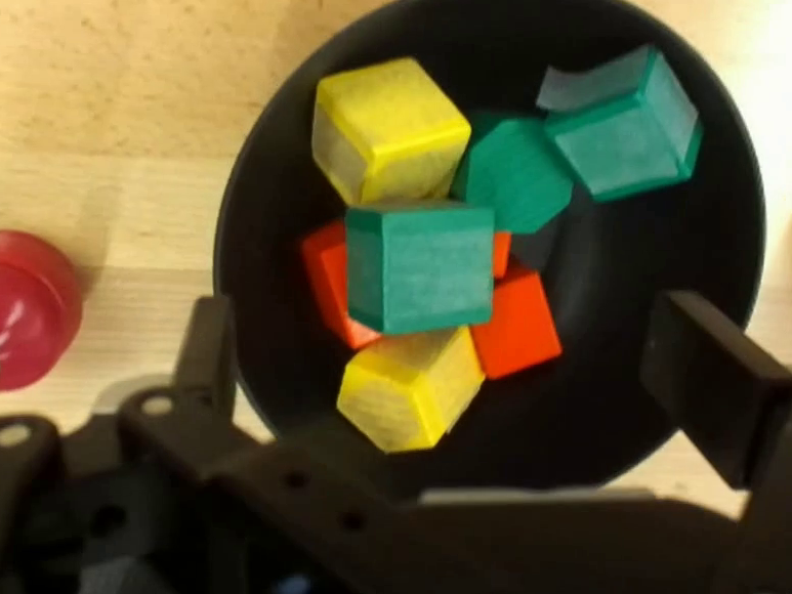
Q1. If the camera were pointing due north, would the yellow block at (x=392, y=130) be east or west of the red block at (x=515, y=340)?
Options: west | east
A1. west

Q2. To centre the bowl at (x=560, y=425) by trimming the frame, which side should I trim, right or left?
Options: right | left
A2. left

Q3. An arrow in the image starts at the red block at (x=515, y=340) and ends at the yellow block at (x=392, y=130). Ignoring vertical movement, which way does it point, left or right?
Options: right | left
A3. left

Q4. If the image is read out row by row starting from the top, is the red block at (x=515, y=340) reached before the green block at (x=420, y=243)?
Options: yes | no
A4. no

